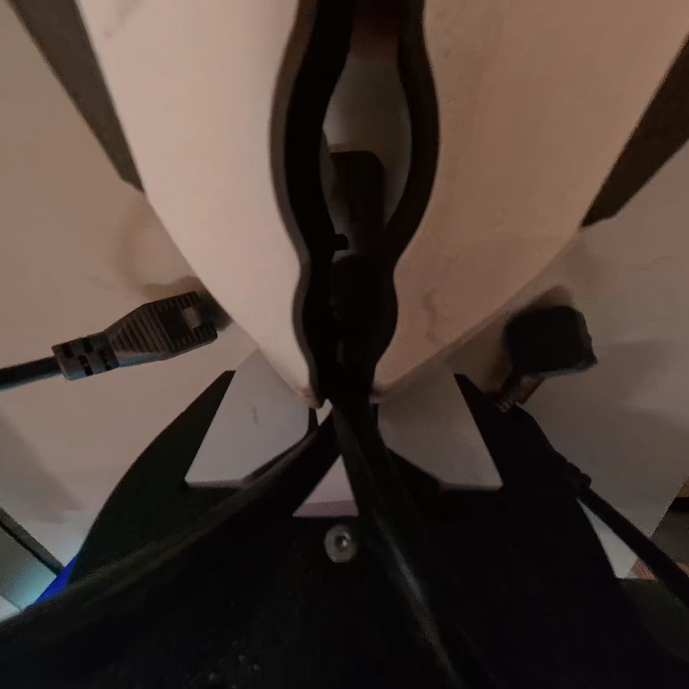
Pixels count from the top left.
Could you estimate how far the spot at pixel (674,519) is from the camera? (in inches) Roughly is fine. 11 inches
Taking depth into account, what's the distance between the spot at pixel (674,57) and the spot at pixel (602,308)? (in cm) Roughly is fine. 18 centimeters
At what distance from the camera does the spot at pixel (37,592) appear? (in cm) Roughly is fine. 33 centimeters
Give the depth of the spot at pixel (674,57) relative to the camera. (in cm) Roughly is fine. 3 centimeters
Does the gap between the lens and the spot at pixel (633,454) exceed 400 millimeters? nope
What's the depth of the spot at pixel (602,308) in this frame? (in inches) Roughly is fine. 6 inches
